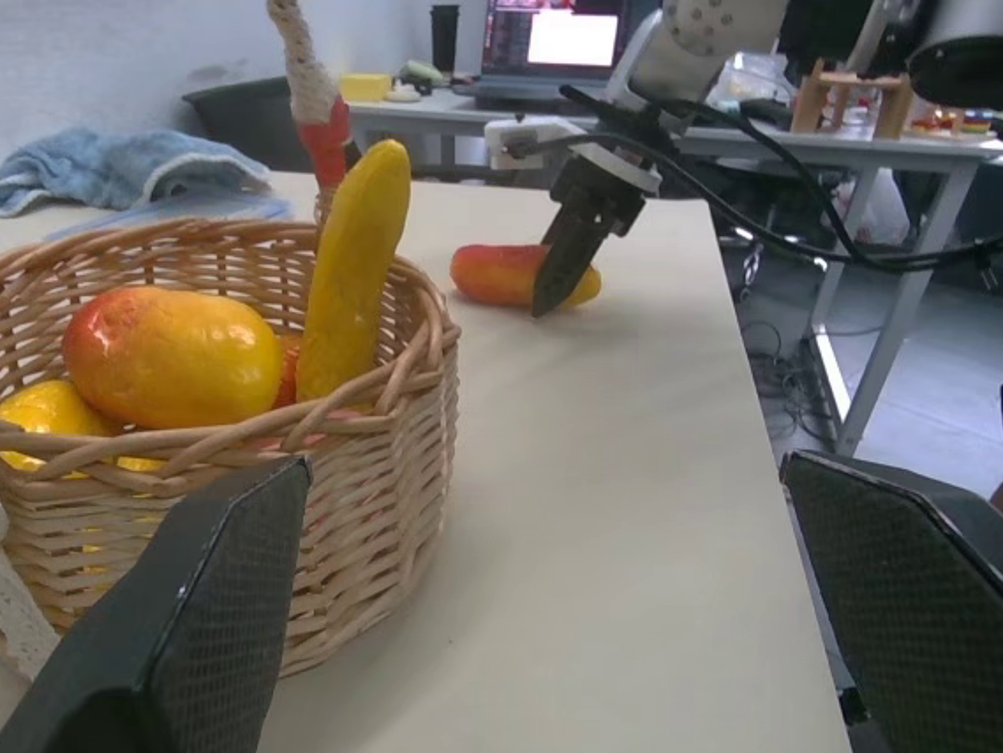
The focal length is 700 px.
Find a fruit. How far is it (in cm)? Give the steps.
Position in the image: (164, 360)
Endpoints: (64, 357), (281, 357)
Size in the image = 281 − 64 = 217 px
Physical size ≈ 7.9 cm
Depth = focal length × physical size / size in the image = 700 × 7.9 / 217 = 25.5 cm
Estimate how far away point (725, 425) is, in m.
0.394
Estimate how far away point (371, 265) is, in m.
0.261
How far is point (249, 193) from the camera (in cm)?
75.9
